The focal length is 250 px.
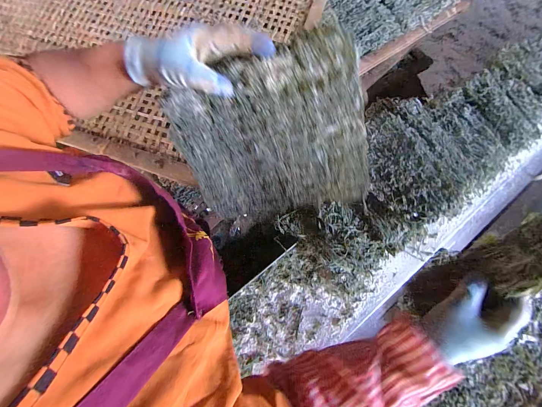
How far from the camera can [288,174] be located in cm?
36.6

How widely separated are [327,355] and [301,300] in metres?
0.199

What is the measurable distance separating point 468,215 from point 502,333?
1.406 ft

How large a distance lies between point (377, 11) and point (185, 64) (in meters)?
0.678

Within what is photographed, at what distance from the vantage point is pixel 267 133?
33.3cm

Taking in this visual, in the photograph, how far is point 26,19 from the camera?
0.673 metres

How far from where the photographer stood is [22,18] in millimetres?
669

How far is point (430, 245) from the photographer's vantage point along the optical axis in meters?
0.581

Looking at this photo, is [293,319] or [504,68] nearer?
[293,319]

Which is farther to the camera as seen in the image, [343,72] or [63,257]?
[343,72]

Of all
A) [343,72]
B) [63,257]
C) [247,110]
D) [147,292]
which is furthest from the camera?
[247,110]

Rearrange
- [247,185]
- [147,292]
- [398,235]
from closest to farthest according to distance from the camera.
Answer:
1. [147,292]
2. [247,185]
3. [398,235]

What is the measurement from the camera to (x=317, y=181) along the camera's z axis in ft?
1.202

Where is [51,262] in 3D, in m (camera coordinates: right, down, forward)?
(-0.171, 0.046, 0.193)

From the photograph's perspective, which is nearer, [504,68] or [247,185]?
[247,185]

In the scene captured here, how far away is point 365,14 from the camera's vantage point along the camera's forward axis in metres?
0.685

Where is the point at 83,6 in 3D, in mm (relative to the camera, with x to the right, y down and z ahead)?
(-500, -526, 664)

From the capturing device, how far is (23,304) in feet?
0.537

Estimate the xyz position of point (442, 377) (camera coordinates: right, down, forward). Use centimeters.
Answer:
(18.8, 19.2, 27.4)

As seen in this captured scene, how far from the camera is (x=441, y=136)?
0.487 meters

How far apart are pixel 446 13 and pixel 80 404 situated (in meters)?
1.111

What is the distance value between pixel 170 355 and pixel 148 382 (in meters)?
0.029

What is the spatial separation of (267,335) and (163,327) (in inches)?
13.33
